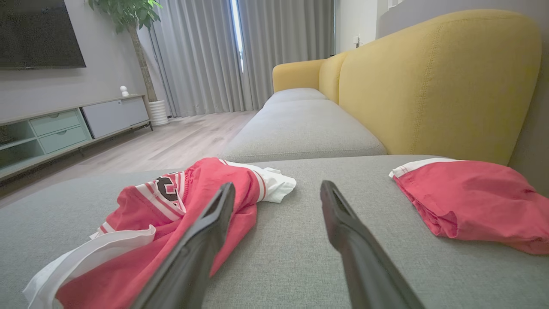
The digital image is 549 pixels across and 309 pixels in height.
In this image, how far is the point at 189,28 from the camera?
332.6 cm

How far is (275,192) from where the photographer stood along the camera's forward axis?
0.32 metres

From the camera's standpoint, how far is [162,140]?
2378 mm

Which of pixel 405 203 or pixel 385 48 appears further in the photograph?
pixel 385 48

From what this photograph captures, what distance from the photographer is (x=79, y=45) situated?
2240mm

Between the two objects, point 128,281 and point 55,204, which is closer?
point 128,281

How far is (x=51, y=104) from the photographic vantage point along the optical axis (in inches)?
77.85

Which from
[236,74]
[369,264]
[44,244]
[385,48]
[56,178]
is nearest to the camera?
[369,264]

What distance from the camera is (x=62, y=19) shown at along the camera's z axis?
1.98m

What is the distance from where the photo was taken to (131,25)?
108.41 inches

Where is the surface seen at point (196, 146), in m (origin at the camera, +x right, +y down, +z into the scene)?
(-0.766, -0.245, 2.053)

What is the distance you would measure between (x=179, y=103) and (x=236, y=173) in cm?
408.1

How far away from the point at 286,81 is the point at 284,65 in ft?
0.69

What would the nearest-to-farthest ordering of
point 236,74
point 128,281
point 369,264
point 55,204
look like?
point 369,264 < point 128,281 < point 55,204 < point 236,74

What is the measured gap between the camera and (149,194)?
0.23 m

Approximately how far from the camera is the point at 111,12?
251.8 cm

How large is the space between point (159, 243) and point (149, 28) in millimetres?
3631

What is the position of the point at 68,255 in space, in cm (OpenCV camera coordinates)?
(-17.3, 7.1, 16.9)

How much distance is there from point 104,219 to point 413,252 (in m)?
0.44

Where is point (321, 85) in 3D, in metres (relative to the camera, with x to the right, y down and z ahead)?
(0.530, -0.988, 2.416)

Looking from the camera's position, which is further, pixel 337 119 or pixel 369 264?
pixel 337 119

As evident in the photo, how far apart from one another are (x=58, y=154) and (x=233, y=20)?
2925mm

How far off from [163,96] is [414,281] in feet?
14.36
